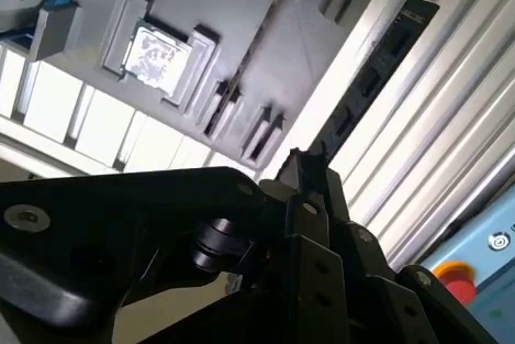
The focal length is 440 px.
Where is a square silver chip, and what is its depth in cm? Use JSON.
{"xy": [158, 57], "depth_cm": 28.3}
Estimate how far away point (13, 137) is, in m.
0.33
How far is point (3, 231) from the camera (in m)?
0.07
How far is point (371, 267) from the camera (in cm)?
10.8
